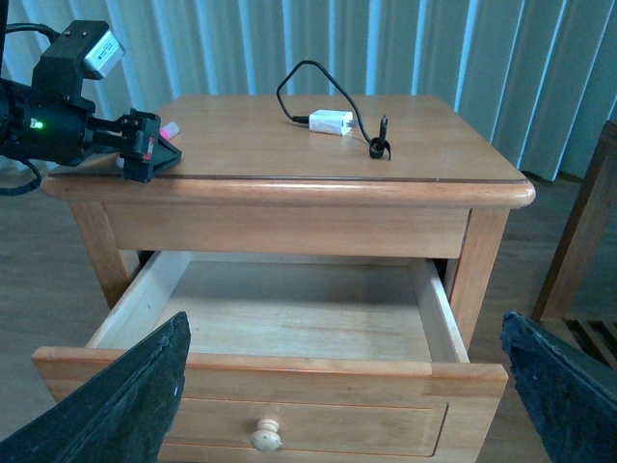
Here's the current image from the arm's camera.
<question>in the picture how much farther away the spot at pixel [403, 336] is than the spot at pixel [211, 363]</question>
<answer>Approx. 6 inches.</answer>
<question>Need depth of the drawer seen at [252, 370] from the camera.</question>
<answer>Approx. 11 inches.</answer>
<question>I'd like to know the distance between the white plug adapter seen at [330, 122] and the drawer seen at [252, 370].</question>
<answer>Approx. 12 inches.</answer>
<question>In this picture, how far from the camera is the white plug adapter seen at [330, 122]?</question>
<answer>Approx. 19 inches.</answer>
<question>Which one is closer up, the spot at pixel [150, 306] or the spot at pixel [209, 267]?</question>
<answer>The spot at pixel [150, 306].</answer>
